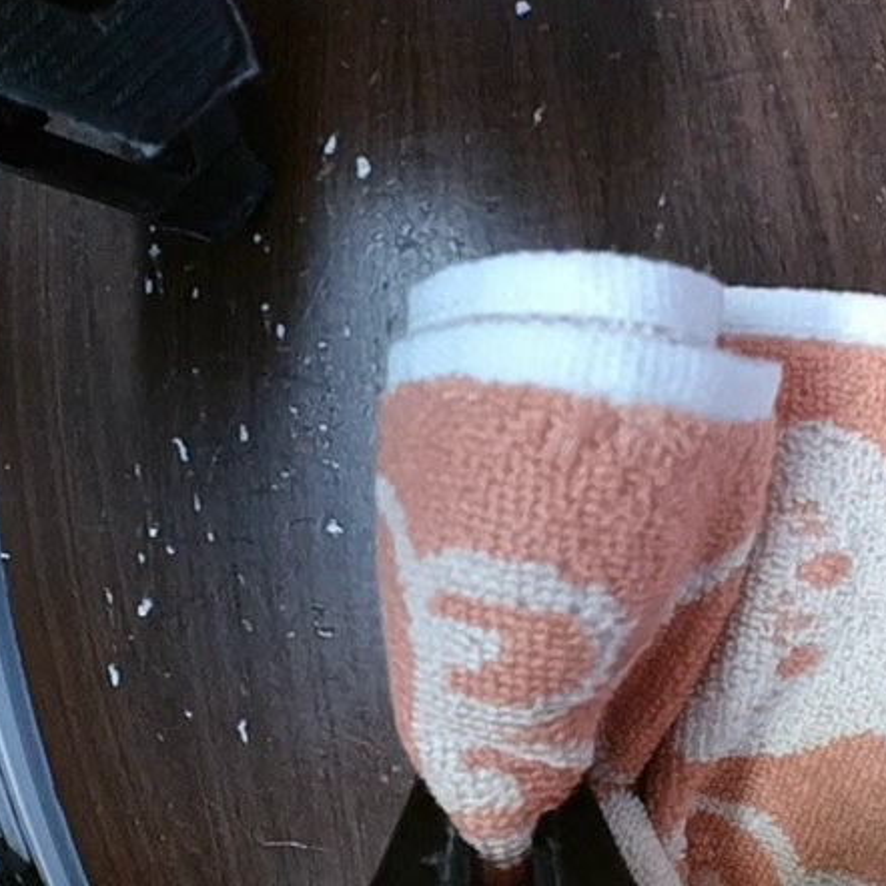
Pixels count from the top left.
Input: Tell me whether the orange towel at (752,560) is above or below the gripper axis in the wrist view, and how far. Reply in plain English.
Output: A correction of 3.4 centimeters up.
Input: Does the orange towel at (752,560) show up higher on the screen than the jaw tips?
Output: Yes.
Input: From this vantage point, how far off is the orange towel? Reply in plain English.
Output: Its depth is about 8.3 centimeters.
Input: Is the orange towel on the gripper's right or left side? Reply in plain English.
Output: Right, judging by the image.
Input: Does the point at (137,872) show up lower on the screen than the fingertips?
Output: Yes.
